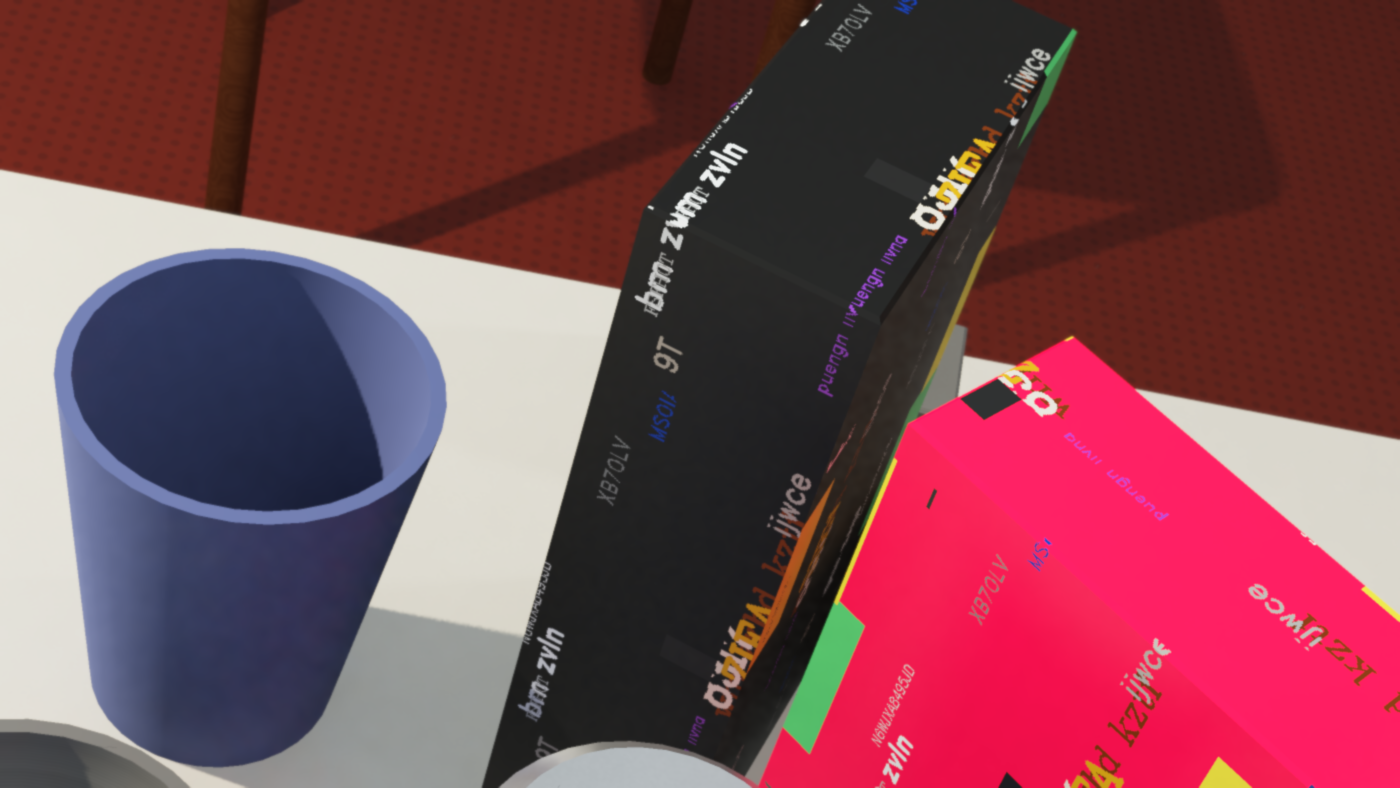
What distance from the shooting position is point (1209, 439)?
618mm

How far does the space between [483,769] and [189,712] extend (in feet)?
0.211

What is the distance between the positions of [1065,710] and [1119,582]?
2.2cm

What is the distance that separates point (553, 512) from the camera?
0.547 m

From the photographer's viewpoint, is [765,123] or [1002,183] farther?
[1002,183]

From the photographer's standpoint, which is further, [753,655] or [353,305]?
[353,305]

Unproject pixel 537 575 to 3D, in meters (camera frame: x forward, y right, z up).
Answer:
(0.533, -0.036, -0.040)

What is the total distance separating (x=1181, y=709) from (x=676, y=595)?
0.109m

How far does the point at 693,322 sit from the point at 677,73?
6.196 ft

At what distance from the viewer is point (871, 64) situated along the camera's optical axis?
1.296 ft

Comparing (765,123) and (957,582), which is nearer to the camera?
(957,582)

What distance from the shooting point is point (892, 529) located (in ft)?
1.139

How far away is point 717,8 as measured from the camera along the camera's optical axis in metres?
2.322

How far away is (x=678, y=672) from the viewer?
0.413m

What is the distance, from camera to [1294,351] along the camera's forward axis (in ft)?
7.047

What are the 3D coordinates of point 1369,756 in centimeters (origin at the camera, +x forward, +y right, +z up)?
(31.0, 8.7, -4.7)

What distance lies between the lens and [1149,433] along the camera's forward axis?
1.134 ft
